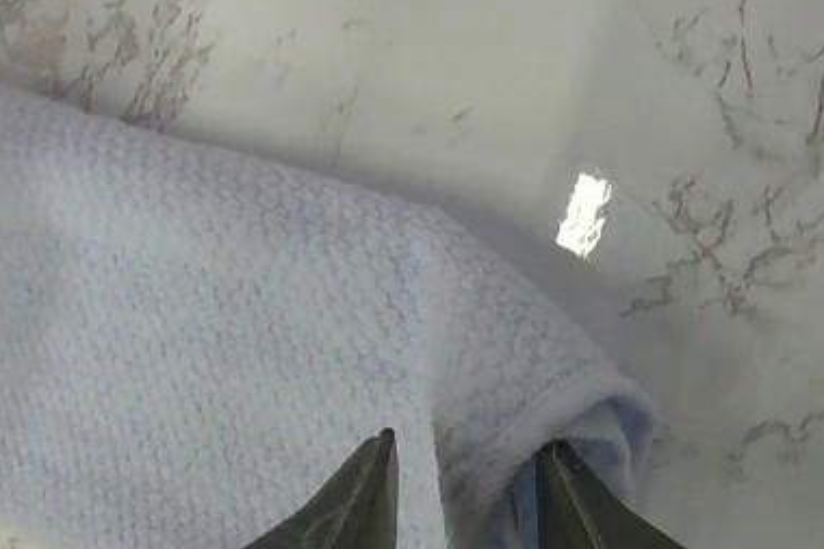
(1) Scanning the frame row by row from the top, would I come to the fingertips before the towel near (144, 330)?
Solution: No.
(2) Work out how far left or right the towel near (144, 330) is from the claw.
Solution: 0.082 m to the left, approximately.
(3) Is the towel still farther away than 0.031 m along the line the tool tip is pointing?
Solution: Yes.
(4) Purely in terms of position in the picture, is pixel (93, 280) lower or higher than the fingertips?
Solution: Pixel (93, 280) is higher in the picture.
